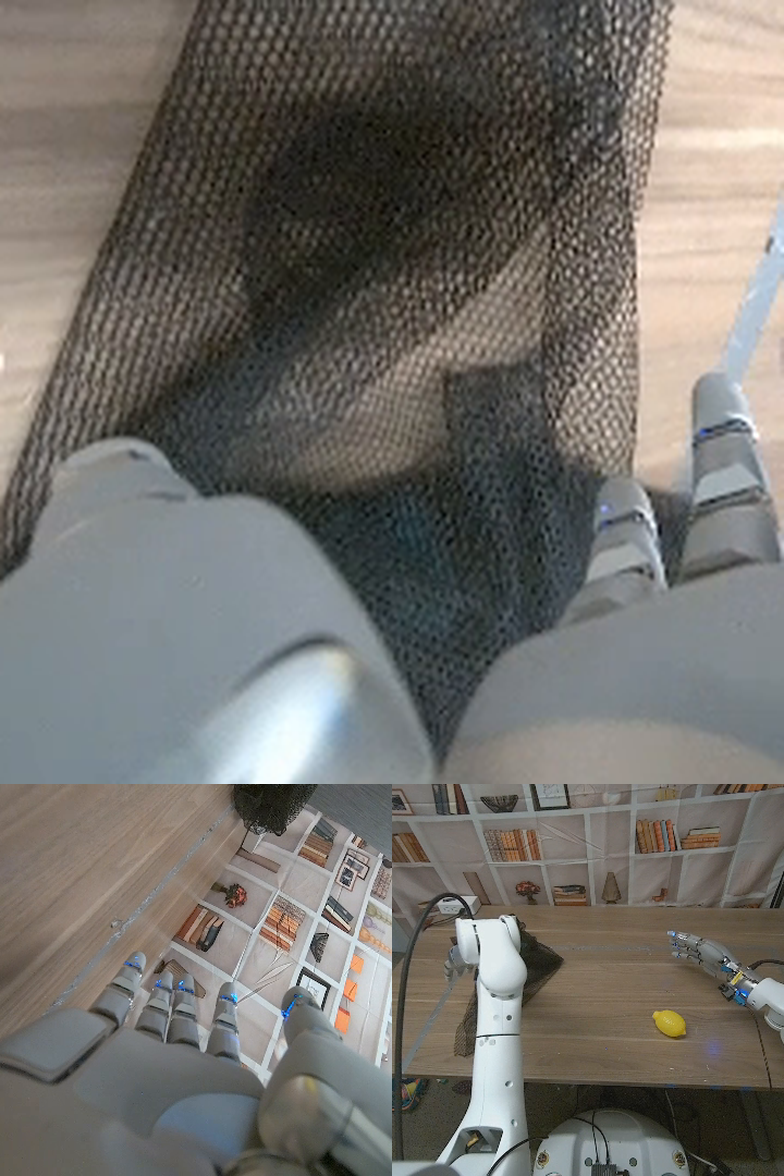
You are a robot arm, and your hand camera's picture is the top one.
how far away is the spot at (x=483, y=533) from the camera in this shot
(Unit: cm) 34.2 centimetres, roughly.
What's the z-distance of the spot at (x=596, y=118) from the camera in cm? 25.6 centimetres.
Of the spot at (x=589, y=444) and the spot at (x=205, y=297), is the latter farther from the camera? no
If you stretched a string from the spot at (x=483, y=533) straight to the spot at (x=205, y=297), how long would it be in cm? My estimate is 15.0 centimetres.
From the camera, how far is the spot at (x=462, y=155) in cm? Depth: 25.5 centimetres.
Quick one: depth of the spot at (x=276, y=335) in cm? I'd estimate 28.0 centimetres.
